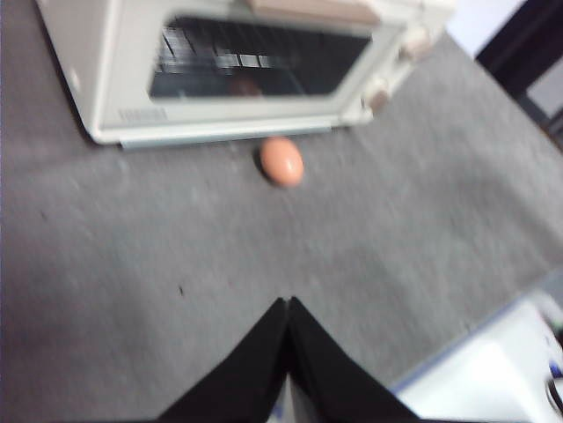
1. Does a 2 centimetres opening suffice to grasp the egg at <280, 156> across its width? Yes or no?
no
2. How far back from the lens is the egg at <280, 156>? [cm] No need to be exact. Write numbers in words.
forty-three centimetres
